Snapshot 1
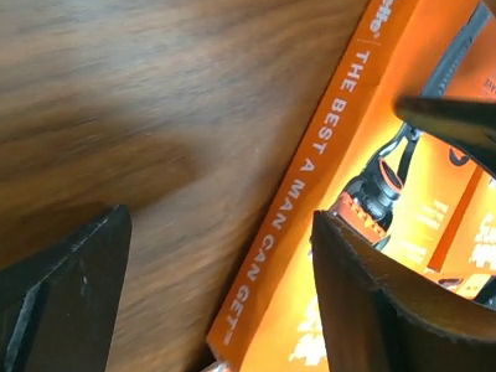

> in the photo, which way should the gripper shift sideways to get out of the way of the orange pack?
left
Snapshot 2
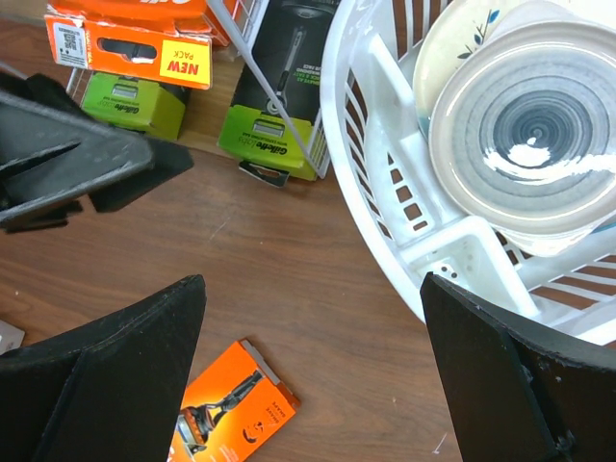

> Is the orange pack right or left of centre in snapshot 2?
left
